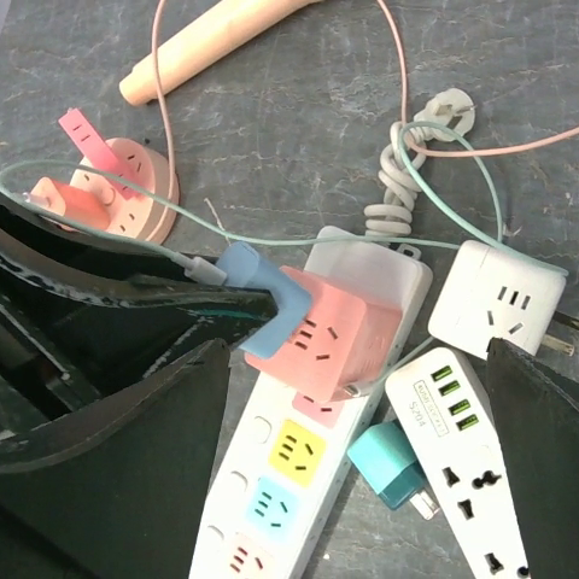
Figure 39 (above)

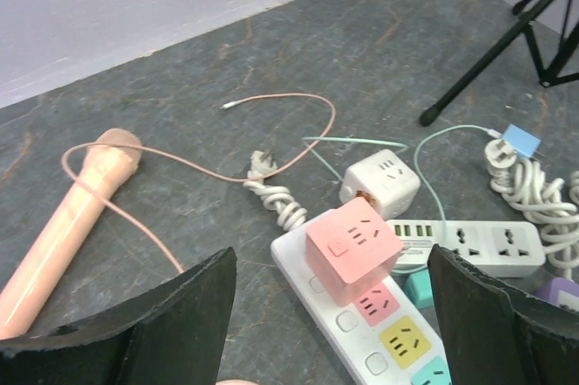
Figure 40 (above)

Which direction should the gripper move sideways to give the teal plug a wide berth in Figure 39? left
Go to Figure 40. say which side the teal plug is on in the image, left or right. right
